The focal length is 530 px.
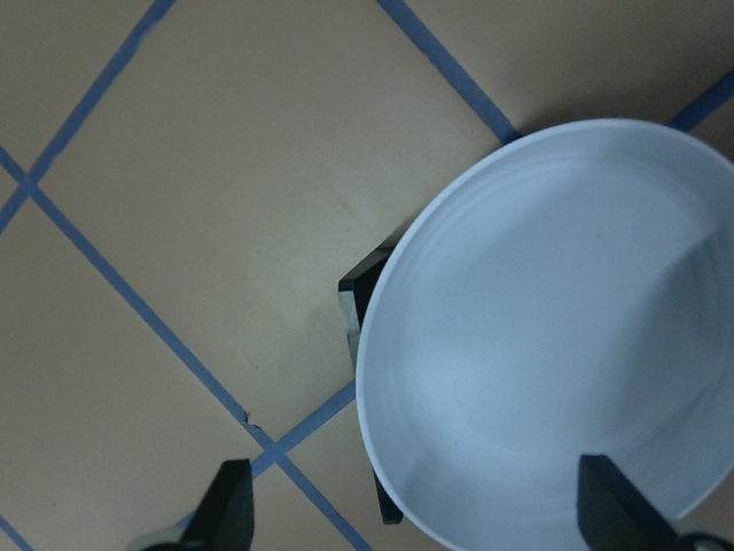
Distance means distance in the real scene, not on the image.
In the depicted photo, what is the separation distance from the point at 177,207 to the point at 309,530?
0.23 meters

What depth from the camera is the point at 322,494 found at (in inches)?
13.75

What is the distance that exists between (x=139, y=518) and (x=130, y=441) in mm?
63

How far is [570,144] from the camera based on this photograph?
0.21m

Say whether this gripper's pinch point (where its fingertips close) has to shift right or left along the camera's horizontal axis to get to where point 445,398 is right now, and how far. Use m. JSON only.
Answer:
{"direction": "right", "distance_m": 0.025}

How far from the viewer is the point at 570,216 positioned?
0.24 meters

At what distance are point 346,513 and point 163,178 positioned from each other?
242 millimetres

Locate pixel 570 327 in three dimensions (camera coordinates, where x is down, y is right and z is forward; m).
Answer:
(0.024, 0.097, 0.258)

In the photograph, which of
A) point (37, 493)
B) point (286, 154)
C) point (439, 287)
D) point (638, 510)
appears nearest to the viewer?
point (638, 510)

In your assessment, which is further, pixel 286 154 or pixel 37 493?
pixel 37 493

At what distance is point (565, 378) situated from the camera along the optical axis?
0.868ft

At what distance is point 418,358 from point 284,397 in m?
0.12

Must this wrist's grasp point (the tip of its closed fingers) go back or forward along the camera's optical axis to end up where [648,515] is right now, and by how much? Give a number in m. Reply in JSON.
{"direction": "back", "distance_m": 0.048}

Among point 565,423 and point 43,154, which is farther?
point 43,154

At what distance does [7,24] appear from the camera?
31.6 cm

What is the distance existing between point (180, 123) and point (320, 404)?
0.19 m

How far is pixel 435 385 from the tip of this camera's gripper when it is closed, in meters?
0.10

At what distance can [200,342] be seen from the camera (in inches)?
13.44

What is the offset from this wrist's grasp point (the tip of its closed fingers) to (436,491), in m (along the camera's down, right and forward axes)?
(0.042, 0.018, 0.086)

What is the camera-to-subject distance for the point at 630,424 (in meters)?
0.27

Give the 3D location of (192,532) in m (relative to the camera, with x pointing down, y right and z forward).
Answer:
(0.053, -0.037, 0.111)

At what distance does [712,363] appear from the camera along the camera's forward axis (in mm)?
254

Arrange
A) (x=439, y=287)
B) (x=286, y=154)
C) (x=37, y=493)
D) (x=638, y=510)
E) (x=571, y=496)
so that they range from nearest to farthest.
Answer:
1. (x=638, y=510)
2. (x=439, y=287)
3. (x=571, y=496)
4. (x=286, y=154)
5. (x=37, y=493)

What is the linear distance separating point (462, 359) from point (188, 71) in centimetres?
21.9

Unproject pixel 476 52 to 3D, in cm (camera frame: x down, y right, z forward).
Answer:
(-11.3, 5.3, 26.6)

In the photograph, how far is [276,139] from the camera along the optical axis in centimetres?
29.9
